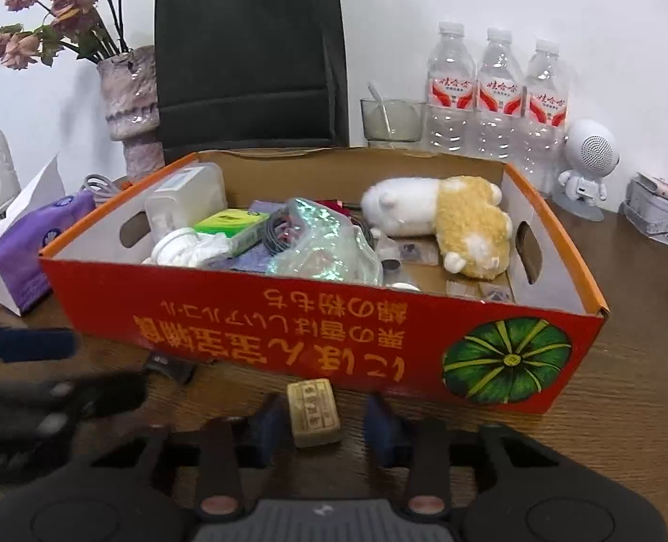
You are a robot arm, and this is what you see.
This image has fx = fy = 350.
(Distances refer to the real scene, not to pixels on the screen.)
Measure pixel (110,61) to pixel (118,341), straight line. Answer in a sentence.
The 3D distance between pixel (110,61) and pixel (118,341) comes to 459 millimetres.
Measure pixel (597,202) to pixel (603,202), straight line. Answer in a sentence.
The 3D distance between pixel (597,202) and pixel (603,202) comes to 13 millimetres.
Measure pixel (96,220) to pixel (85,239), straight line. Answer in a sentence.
The 3D distance between pixel (96,220) and pixel (85,239) comes to 20 millimetres.
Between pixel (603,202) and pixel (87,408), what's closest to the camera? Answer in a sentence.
Looking at pixel (603,202) and pixel (87,408), what sits nearer the lens is pixel (87,408).
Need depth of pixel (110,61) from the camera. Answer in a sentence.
Pixel (110,61) has a depth from the camera of 386 millimetres.
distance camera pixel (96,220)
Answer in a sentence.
The distance between the lens and pixel (96,220) is 229 millimetres.
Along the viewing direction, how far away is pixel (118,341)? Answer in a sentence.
The distance between the camera and pixel (118,341) comes out to 201 millimetres.
